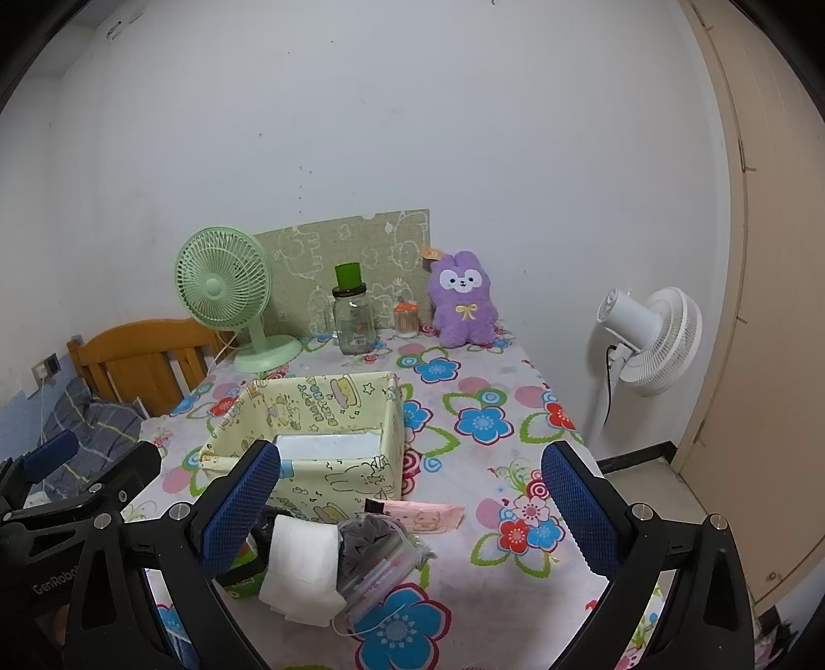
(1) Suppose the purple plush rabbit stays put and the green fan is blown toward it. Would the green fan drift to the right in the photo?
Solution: yes
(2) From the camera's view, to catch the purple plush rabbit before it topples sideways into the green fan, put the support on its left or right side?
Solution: left
